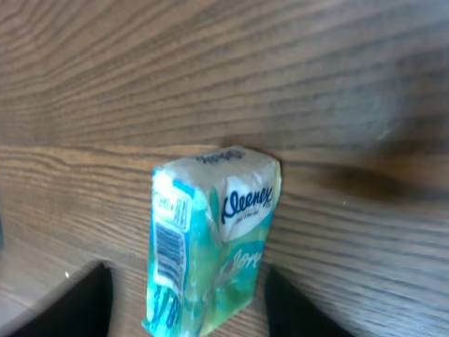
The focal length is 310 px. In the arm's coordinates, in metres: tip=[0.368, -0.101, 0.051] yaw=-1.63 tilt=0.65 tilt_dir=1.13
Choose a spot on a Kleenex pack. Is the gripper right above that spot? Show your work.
Kleenex pack: at (215, 187)
Spot straight below the gripper: (188, 272)
Error right in the image ≈ 0.005 m
Error up in the image ≈ 0.027 m
Image right, in the arm's axes = (cos(yaw), sin(yaw)) = (cos(-1.63), sin(-1.63)) = (-0.059, -0.998)
Image up, in the arm's axes = (-sin(yaw), cos(yaw)) = (0.998, -0.059)
Move = error right × image right + error up × image up = 0.005 × (-0.059, -0.998) + 0.027 × (0.998, -0.059) = (0.027, -0.007) m
New position = tip + move = (0.368, -0.101) + (0.027, -0.007) = (0.395, -0.108) m
Length of the move = √(0.027² + (-0.007)²) = 0.028 m
Lined up (within 0.02 m)? 0.028 ≥ 0.02, so no
